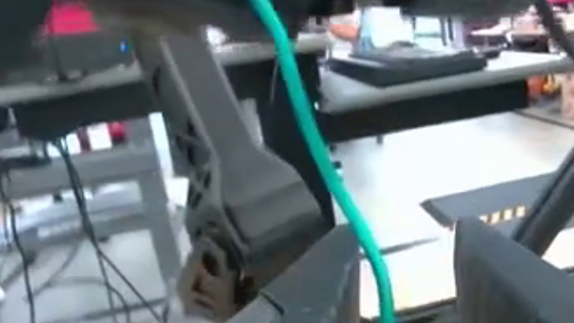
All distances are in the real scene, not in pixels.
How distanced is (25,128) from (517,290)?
2.479 ft

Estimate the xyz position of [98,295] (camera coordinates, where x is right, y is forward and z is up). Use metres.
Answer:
(-0.798, 2.565, -0.576)

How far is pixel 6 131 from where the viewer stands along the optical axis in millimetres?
799

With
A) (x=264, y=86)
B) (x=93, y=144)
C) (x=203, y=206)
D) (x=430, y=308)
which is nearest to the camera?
(x=203, y=206)

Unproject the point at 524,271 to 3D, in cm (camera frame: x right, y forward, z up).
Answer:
(3.4, 7.7, -1.6)

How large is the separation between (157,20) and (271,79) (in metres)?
0.583

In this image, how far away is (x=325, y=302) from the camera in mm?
72

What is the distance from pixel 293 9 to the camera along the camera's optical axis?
143 mm

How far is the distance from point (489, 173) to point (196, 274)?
2.985m

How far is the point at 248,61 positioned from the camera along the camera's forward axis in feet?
2.365

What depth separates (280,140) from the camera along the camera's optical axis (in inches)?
29.16

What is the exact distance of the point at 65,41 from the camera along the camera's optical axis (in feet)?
2.313

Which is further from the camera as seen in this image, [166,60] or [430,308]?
[430,308]

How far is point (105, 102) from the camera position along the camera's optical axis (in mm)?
726

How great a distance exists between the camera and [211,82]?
39.4 centimetres

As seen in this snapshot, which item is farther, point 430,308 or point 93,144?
point 93,144

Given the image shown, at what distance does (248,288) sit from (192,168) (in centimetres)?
8.6

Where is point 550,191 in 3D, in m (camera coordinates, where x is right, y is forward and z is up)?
(0.189, 0.386, -0.022)

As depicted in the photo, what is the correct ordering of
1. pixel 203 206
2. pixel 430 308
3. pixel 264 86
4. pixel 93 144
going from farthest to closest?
1. pixel 93 144
2. pixel 264 86
3. pixel 430 308
4. pixel 203 206

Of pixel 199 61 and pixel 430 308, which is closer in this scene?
pixel 199 61

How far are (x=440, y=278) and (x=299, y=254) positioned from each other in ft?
0.741

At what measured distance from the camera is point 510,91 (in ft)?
2.432

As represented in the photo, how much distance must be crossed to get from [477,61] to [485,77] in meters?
0.028
